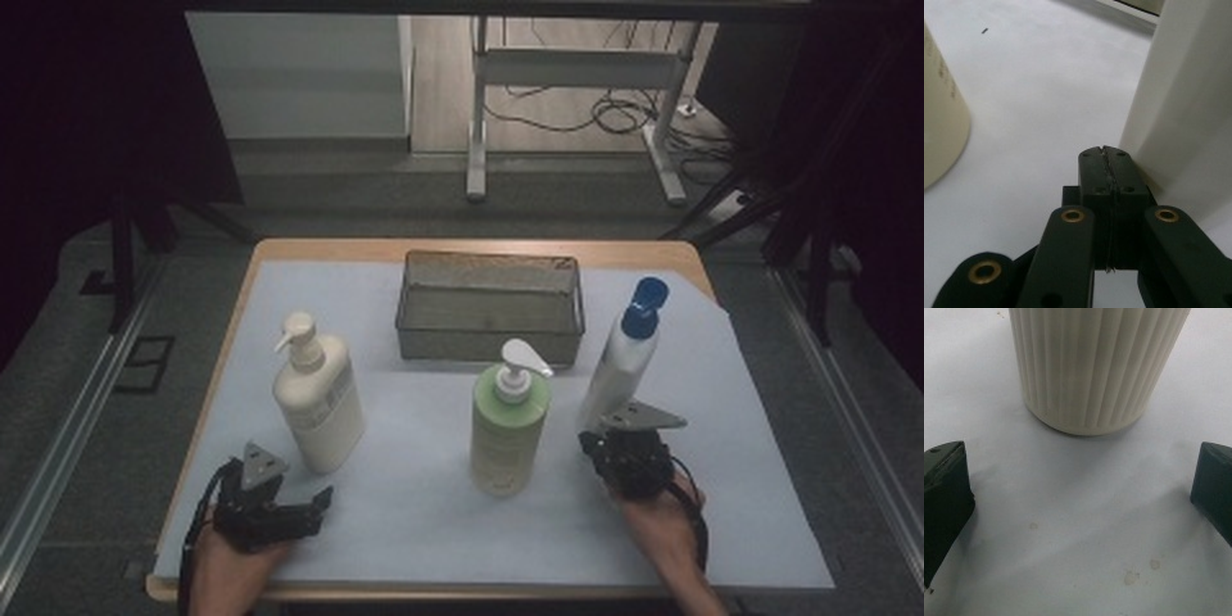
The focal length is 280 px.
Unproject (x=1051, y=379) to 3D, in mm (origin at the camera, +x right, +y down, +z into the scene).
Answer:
(-9, -27, 90)

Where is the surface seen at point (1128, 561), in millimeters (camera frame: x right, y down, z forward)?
(17, 34, 95)

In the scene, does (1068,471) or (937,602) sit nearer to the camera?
(937,602)

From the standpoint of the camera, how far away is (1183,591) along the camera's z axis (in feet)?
0.303

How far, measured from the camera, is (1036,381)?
96mm

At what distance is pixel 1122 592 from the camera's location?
91 mm

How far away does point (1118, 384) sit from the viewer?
90mm

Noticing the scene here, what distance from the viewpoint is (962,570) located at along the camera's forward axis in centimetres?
9.0

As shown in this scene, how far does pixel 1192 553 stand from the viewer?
0.321ft

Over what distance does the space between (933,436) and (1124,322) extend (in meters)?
0.085

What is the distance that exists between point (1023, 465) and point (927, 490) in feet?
0.151

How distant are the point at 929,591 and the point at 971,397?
7.8 centimetres

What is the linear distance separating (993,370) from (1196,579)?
11.8 centimetres

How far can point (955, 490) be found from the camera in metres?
0.079

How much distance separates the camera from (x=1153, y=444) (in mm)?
116

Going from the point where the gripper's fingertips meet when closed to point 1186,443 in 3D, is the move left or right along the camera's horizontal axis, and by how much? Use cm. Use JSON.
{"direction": "right", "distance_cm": 4.0}

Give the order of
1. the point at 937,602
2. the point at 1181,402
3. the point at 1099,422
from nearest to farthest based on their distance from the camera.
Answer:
the point at 937,602
the point at 1099,422
the point at 1181,402

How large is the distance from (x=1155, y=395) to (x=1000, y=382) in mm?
70

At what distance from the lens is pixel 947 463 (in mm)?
76

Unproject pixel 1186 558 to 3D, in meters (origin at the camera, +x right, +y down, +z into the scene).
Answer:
(0.037, 0.033, 0.097)

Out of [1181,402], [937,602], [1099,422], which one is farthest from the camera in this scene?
[1181,402]

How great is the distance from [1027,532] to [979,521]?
0.057 ft

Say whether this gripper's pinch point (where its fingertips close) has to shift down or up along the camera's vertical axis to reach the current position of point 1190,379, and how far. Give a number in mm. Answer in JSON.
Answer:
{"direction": "up", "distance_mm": 41}

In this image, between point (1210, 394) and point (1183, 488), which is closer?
point (1183, 488)

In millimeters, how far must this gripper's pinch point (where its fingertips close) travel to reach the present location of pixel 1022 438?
30

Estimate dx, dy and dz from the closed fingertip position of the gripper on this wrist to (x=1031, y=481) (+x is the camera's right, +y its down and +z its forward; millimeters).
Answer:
(-22, 5, -7)

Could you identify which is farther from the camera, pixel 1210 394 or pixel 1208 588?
pixel 1210 394
